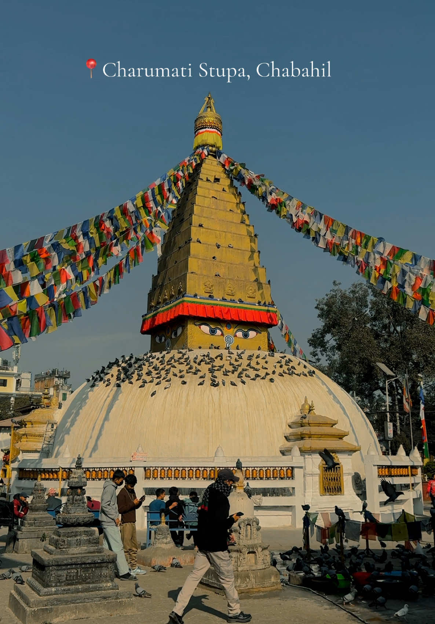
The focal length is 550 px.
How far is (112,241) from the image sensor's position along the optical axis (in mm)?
19859

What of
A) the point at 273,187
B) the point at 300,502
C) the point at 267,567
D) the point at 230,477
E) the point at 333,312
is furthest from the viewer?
the point at 333,312

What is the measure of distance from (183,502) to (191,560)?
2205 millimetres

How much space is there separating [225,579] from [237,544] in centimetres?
180

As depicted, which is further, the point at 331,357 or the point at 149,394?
the point at 331,357

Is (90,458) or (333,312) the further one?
(333,312)

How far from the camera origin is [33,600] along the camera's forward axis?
7.07m

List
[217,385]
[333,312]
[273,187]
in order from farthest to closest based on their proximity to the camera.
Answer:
[333,312]
[273,187]
[217,385]

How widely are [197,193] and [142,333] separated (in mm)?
7953

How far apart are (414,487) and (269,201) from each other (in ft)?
45.4

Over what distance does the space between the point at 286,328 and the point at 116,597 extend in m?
23.4

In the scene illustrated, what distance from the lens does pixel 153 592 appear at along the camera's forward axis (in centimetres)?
873

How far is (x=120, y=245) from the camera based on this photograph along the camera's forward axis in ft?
66.2

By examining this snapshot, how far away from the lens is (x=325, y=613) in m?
7.57

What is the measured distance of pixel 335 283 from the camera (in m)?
44.6

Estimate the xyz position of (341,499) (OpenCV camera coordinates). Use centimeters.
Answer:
(405, 613, 1808)

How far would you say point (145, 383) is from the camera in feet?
71.2

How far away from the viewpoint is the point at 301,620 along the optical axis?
7234 mm

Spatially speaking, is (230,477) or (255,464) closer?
(230,477)

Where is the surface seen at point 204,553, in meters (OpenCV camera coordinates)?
(-0.17, 3.15, 7.21)

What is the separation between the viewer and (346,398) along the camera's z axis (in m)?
24.1

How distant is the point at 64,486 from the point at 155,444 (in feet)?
11.0

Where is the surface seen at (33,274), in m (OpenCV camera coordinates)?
(-5.16, -1.04, 15.48)
